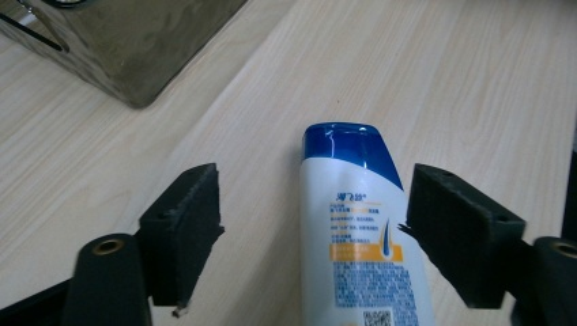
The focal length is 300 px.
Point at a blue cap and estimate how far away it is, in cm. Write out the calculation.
Position in the image: (342, 140)
Opposite edges: (305, 133), (391, 158)
Span in pixels = √((391 − 305)² + (158 − 133)²) = 90 px
Real span ≈ 4.7 cm
Distance = focal length × real span ÷ span in pixels = 300 × 4.7 ÷ 90 = 15.7 cm
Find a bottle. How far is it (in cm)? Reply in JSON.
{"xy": [365, 288], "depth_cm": 12.4}
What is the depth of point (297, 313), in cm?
15.2
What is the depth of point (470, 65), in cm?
22.9
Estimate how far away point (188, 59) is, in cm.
20.1
